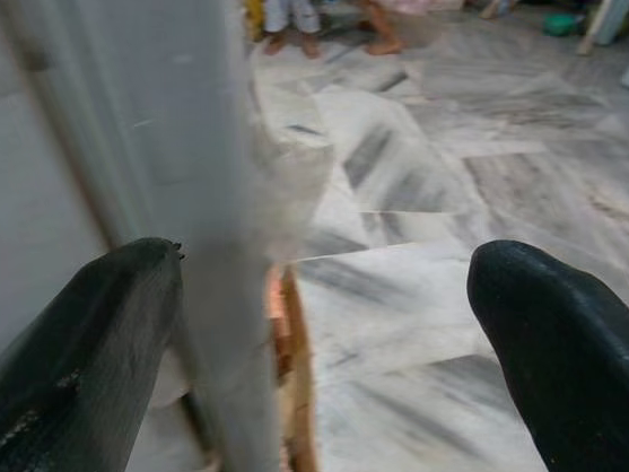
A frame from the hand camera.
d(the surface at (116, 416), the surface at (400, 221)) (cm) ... 117.1
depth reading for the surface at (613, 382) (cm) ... 6.3
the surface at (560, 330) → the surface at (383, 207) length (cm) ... 118.6
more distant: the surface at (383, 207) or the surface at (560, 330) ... surface at (383, 207)
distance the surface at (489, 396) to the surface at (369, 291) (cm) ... 31.8
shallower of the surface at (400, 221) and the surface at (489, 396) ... surface at (489, 396)
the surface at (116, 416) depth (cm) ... 7.0
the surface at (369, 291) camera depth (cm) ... 104.4
